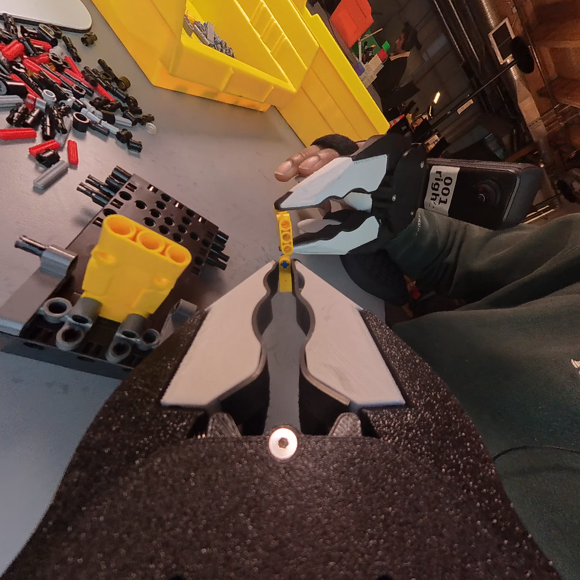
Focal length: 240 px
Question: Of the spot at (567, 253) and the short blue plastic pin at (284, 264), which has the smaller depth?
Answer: The short blue plastic pin at (284, 264).

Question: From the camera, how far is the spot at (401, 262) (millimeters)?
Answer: 379 mm.

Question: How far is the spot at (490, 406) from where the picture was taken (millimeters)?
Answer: 210 mm.

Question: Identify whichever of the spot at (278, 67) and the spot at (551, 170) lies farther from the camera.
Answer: The spot at (551, 170).

